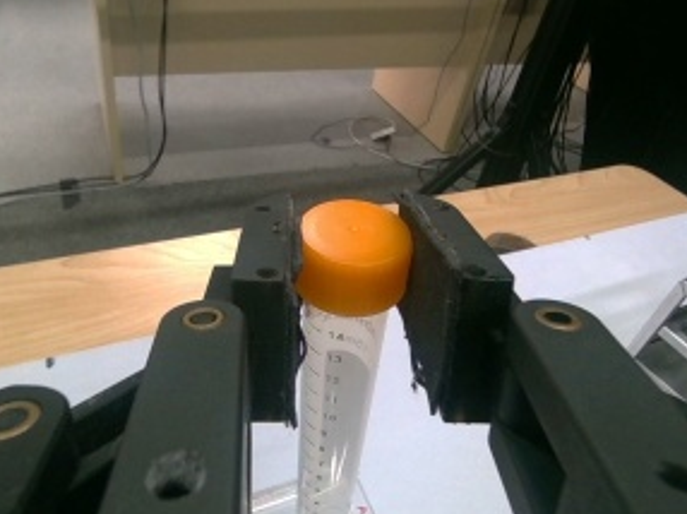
Prompt: Let's figure out how wide the orange cap at [359, 246] is.
Response: about 1.8 cm

